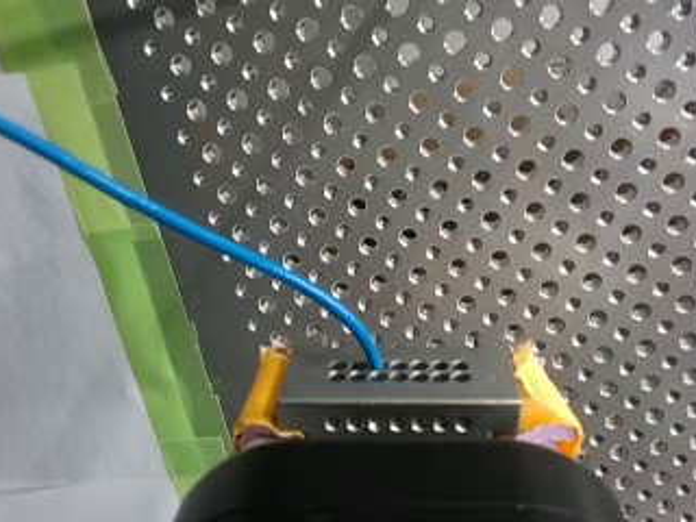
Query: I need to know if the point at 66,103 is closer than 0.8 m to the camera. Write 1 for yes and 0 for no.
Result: 1
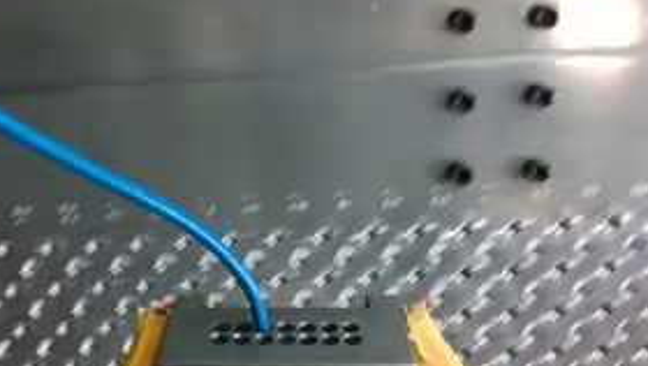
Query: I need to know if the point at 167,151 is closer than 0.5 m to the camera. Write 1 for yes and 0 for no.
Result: 1
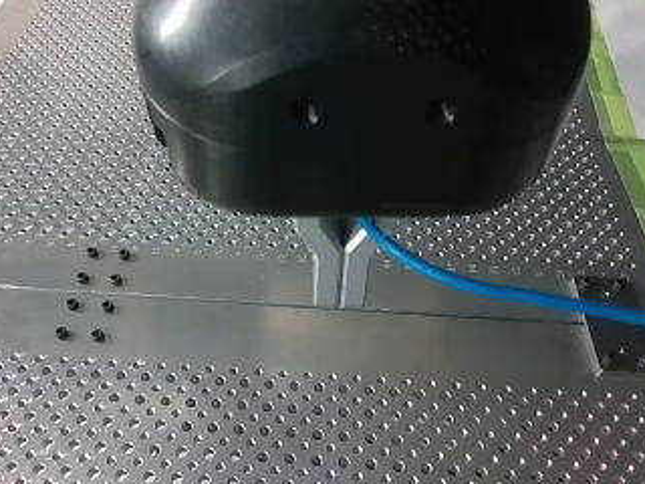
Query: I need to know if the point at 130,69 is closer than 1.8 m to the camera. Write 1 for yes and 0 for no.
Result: 1
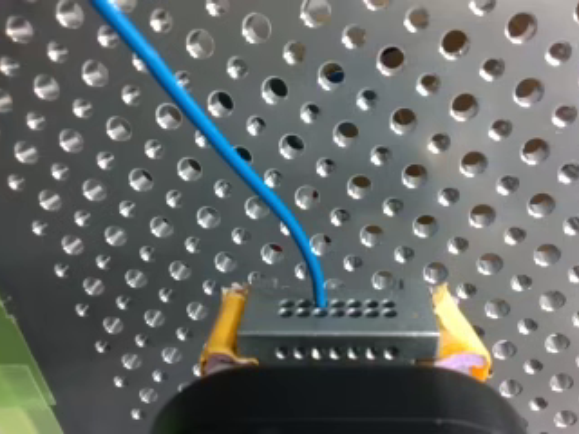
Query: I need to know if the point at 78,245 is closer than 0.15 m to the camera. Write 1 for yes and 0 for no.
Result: 0
